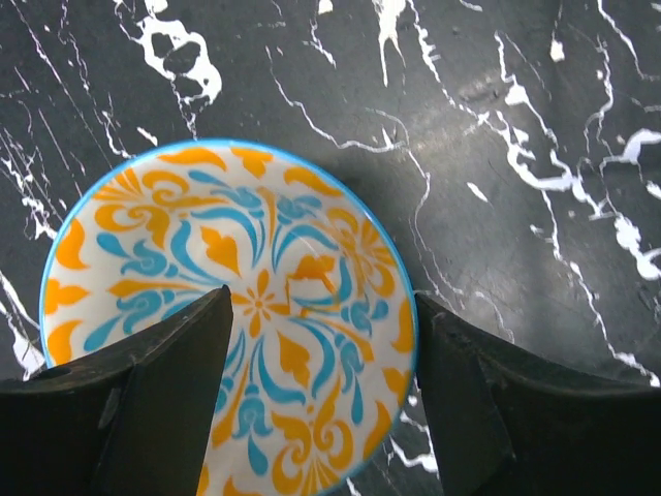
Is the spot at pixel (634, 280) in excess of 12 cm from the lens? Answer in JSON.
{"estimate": true}
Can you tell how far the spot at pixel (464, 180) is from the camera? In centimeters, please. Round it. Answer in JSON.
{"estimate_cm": 16}
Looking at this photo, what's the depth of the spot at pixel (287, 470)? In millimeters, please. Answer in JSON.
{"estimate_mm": 137}
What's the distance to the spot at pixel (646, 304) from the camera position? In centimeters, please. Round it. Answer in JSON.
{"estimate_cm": 16}
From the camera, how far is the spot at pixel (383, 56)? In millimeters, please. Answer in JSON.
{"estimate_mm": 159}
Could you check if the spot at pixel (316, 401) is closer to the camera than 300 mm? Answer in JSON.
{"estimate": true}
